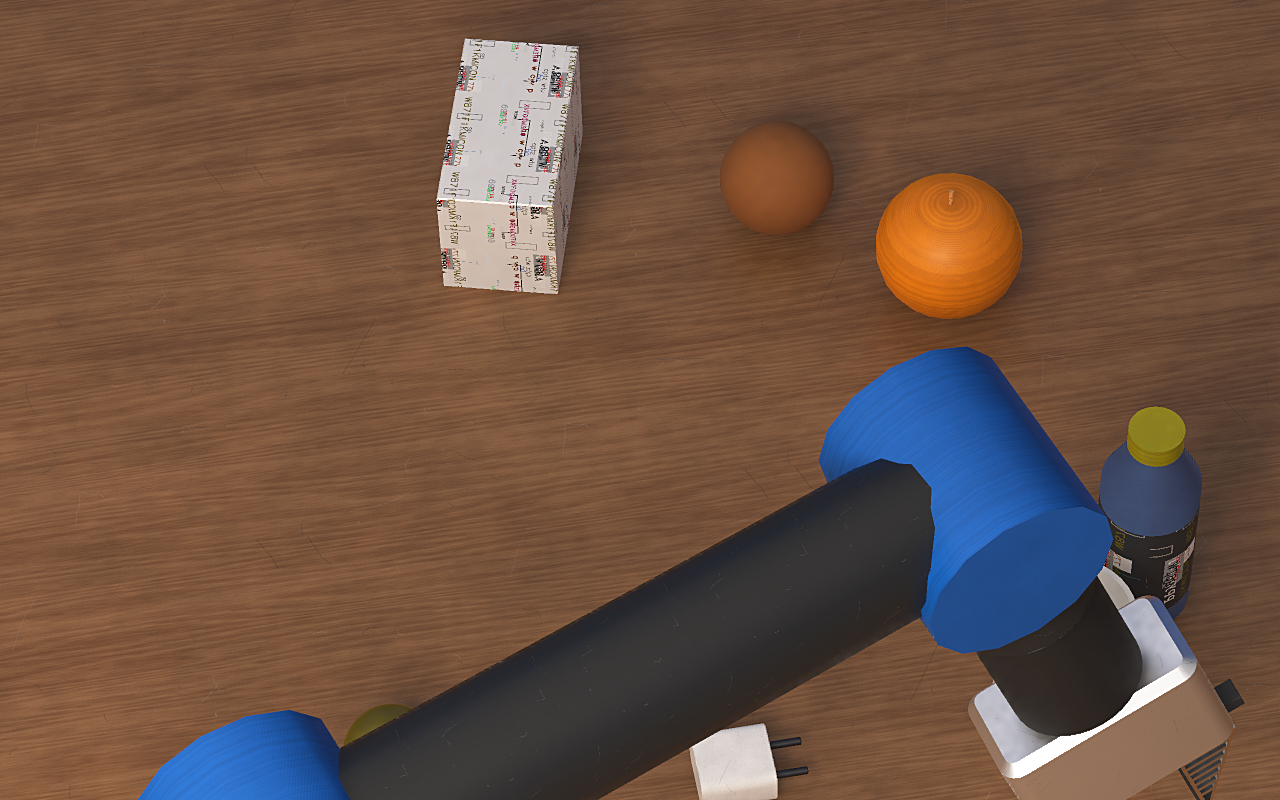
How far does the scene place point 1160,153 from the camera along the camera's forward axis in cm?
284.6

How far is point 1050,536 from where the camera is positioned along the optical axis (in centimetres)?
199.2

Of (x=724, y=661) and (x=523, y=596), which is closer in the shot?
(x=724, y=661)

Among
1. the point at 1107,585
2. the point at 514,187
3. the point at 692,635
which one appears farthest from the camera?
the point at 514,187

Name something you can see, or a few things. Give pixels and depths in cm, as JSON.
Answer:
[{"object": "ball", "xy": [776, 178], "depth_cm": 276.5}, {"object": "plug", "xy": [740, 764], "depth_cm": 256.6}]

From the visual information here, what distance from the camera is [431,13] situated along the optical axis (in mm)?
2925

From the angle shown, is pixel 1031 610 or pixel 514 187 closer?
pixel 1031 610

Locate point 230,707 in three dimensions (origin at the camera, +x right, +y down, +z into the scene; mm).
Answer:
(-223, 168, 2624)

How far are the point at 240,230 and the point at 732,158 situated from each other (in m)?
0.29

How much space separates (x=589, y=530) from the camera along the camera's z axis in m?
2.69

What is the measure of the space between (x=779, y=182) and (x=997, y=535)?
2.678 ft

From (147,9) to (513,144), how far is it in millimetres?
302

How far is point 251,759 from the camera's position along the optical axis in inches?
73.31

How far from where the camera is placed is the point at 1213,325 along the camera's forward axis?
276.8 centimetres

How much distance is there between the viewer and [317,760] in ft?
6.14

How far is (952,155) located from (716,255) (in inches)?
6.24

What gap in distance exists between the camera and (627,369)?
2758 millimetres

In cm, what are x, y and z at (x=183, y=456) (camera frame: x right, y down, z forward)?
(-25.9, 3.2, 272.7)
